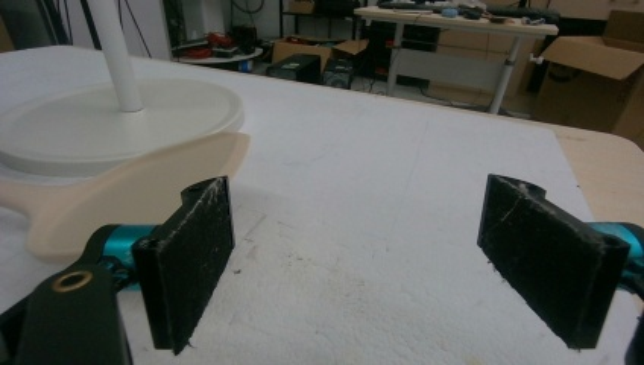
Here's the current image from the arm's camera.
When you look at this photo, can you tell me which of the two, the spot at pixel (170,177) or the spot at pixel (442,40), is positioned farther away from the camera that took it? Answer: It's the spot at pixel (442,40).
How far off is the spot at pixel (37,171) from whoever took this picture? Answer: 231 millimetres.
Under 100 millimetres from the camera, the spot at pixel (530,274)? Yes or no? Answer: yes
